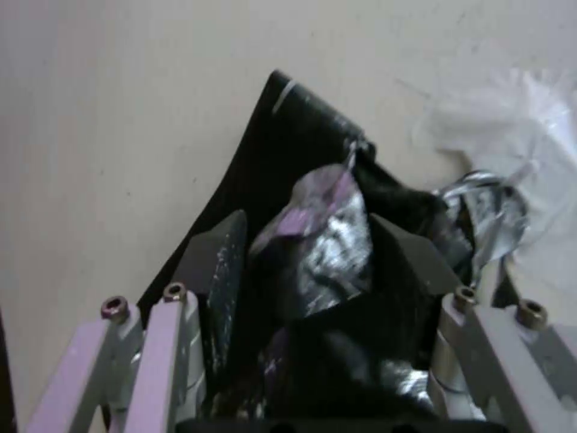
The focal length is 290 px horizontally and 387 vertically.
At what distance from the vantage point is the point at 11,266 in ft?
1.762

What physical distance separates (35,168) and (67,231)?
0.134 metres

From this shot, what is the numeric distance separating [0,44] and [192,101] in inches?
21.63

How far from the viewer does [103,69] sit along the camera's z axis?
15.40 inches

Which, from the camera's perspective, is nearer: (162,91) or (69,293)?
(162,91)

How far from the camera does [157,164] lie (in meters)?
0.332

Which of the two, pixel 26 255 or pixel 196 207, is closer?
pixel 196 207

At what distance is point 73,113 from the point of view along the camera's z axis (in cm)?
43.3

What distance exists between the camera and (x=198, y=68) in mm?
306

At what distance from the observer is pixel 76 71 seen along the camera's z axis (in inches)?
16.86

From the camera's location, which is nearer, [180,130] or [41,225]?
[180,130]

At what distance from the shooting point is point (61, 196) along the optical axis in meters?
0.448

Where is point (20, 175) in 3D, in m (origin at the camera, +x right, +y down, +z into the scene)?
(-0.485, -0.058, 0.520)

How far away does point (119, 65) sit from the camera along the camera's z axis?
0.370 m

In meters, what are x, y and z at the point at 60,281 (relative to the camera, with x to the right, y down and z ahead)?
(-0.358, 0.074, 0.450)

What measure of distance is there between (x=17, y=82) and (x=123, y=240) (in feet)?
1.284

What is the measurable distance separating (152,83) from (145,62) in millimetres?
26
